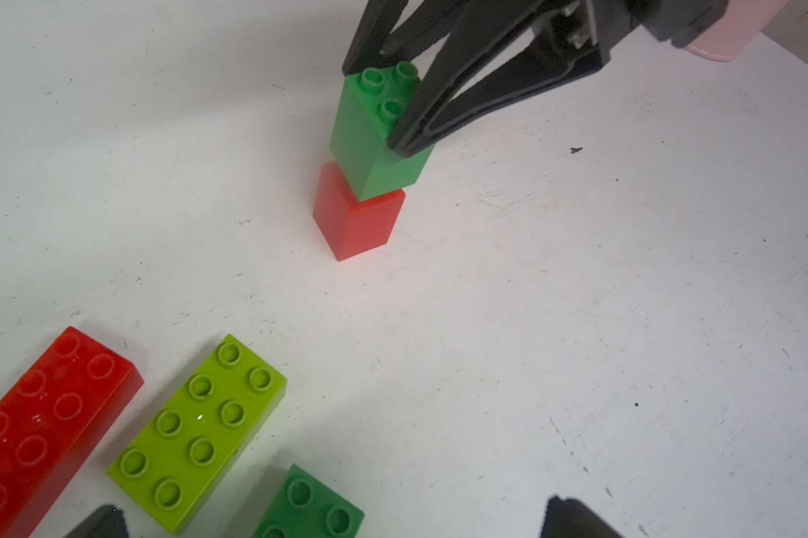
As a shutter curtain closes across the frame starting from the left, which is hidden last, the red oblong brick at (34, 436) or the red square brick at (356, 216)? the red square brick
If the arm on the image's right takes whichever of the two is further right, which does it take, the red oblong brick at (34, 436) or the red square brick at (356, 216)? the red square brick
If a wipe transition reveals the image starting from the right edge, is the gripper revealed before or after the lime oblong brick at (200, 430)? before
